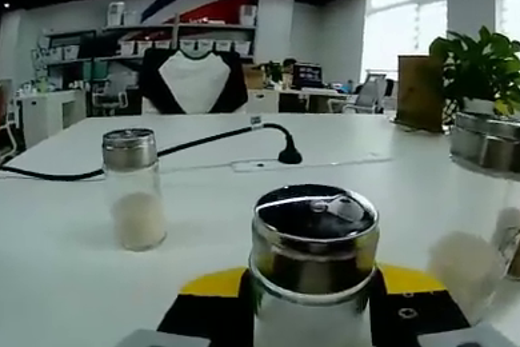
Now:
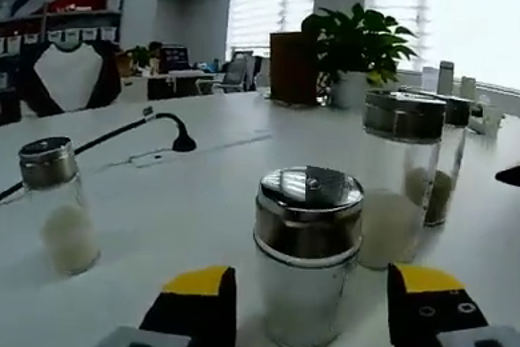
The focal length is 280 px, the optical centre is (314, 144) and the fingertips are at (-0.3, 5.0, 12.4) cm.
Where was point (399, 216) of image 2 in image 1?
[475, 265]
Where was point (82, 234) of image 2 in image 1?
[150, 217]
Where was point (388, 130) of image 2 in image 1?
[474, 158]
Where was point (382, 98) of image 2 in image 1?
[471, 119]
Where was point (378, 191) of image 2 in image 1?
[455, 234]
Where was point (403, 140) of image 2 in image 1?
[493, 174]
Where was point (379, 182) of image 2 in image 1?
[465, 224]
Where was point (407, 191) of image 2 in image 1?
[496, 237]
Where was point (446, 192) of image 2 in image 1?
out of view
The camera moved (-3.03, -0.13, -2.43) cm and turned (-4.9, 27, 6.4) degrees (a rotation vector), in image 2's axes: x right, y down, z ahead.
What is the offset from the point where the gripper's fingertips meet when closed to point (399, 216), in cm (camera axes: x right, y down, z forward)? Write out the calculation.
Same point in image 1: (475, 265)
Lens distortion: too large to triangulate
Depth by eye ≈ 16.8 cm
Right of the camera ≈ 5.4 cm
Down from the camera ≈ 4.6 cm
Offset = (right, down, depth) - fingertips = (5.4, 4.6, 16.8) - (-0.3, 5.0, 12.4) = (5.7, -0.4, 4.4) cm
Is that point where the fingertips would close? no
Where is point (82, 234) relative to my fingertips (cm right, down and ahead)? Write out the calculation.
Same point in image 1: (150, 217)
Lens distortion: too large to triangulate
Depth by eye ≈ 13.2 cm
Right of the camera ≈ -15.6 cm
Down from the camera ≈ 6.0 cm
Offset = (right, down, depth) - fingertips = (-15.6, 6.0, 13.2) - (-0.3, 5.0, 12.4) = (-15.3, 1.0, 0.8) cm
Is that point where the fingertips would close? no
